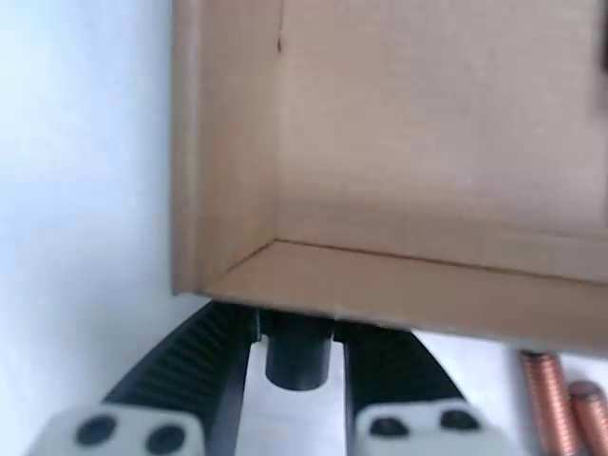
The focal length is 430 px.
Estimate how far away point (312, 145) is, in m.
0.116
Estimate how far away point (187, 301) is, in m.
0.135
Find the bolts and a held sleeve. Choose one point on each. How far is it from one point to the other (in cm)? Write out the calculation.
Bolts: pixel (556, 400), depth ~ 11.3 cm
Held sleeve: pixel (296, 359), depth ~ 11.5 cm
Gap in the image plane ~ 6.8 cm
Depth gap = 11.5 - 11.3 = 0.2 cm
Straight-line distance = sqrt(gap in the image plane**2 + depth gap**2) = sqrt(6.8**2 + 0.2**2) = 6.8 cm
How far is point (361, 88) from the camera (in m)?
0.111
